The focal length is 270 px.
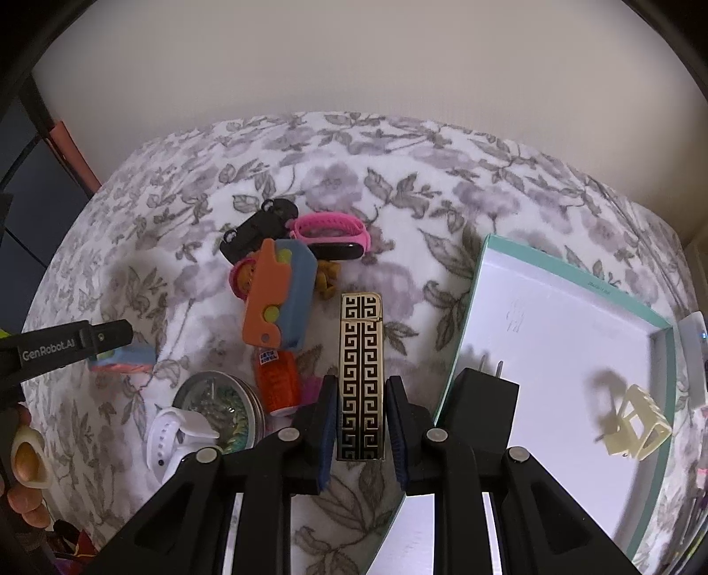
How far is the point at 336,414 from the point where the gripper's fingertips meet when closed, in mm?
31

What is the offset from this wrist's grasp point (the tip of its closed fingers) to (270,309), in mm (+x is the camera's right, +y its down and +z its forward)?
(-53, -38, 25)

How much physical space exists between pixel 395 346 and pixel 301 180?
196mm

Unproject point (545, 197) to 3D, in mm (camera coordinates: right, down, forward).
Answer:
(205, -126, 229)

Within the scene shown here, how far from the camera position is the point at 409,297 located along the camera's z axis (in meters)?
0.20

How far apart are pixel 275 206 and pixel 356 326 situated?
0.508 feet

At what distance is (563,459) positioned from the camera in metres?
0.13

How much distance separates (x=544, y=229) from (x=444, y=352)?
166mm

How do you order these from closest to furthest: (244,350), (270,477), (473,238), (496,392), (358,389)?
1. (270,477)
2. (358,389)
3. (496,392)
4. (244,350)
5. (473,238)

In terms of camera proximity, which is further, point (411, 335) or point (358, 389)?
point (411, 335)

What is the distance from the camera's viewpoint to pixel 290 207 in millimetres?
218

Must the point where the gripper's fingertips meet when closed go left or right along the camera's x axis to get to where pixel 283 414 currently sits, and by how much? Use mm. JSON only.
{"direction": "left", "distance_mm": 49}

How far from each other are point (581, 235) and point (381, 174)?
0.22 m

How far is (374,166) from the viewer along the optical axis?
0.26m

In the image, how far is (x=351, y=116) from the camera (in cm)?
32.4

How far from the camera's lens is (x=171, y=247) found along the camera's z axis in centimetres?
24.7

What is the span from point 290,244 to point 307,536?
19.2 centimetres

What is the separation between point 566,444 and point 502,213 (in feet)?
0.68

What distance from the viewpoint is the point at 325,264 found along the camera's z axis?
19.5 cm

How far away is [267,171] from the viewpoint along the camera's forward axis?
279mm

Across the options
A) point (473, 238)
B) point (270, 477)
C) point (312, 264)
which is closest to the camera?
point (270, 477)

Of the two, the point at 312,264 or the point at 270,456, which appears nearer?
the point at 270,456

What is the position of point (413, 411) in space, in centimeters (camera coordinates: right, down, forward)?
(1.9, 3.5, 8.9)

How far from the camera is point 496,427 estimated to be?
0.412ft

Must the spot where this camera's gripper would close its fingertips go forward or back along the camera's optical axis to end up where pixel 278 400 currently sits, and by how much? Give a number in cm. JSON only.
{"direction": "forward", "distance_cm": 2.6}

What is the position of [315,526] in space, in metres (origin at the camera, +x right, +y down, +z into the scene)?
(-0.028, 0.138, 0.135)
